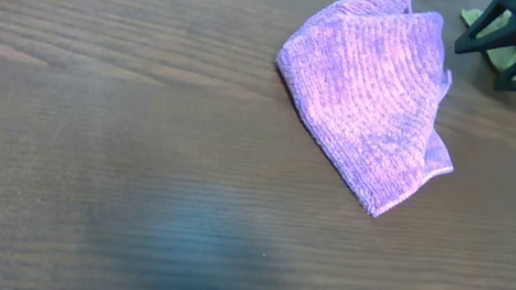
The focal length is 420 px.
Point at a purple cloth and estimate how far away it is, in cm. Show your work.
Position in the image: (359, 60)
Edges: (332, 4), (436, 174)
Size in the image = √((436 − 332)² + (174 − 4)²) = 199 px
Actual size ≈ 16.2 cm
Depth = focal length × actual size ÷ size in the image = 420 × 16.2 ÷ 199 = 34.2 cm
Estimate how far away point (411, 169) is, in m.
0.304
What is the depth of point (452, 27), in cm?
52.7
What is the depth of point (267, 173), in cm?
28.3
